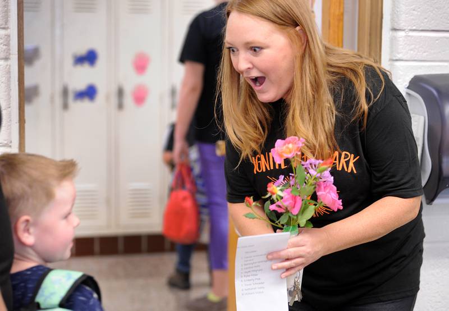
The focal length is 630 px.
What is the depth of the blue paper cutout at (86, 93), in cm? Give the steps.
Opposite edges: (72, 92), (97, 92)
Real span ≈ 18.1 cm
Span in the image = 97 - 72 = 25 px
Distance from the camera = focal length × real span / span in the image = 630 × 18.1 / 25 = 456.1 cm
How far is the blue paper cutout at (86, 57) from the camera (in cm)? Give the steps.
Opposite edges: (72, 57), (98, 57)
Real span ≈ 18.4 cm
Span in the image = 98 - 72 = 26 px
Distance from the camera = focal length × real span / span in the image = 630 × 18.4 / 26 = 445.8 cm
